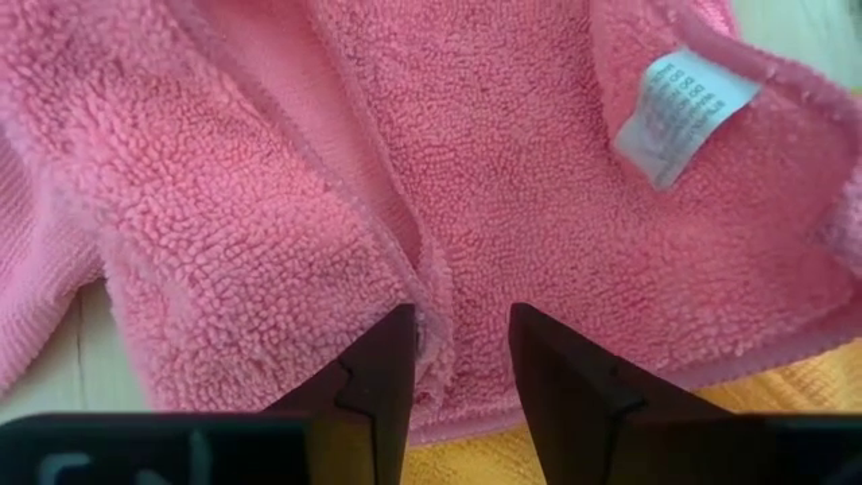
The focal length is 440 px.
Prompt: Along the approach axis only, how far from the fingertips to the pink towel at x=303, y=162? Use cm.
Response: 1.5 cm

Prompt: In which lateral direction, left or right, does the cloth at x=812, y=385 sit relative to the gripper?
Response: right

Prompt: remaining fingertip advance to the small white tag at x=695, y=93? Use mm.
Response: 7 mm

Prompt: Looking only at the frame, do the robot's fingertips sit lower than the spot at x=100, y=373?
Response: no

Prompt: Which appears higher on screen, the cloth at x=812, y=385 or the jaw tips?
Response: the jaw tips

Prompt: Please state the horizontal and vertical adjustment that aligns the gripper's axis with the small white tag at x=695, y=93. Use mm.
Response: 50 mm to the right, then 53 mm up

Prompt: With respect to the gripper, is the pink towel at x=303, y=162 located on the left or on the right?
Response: left

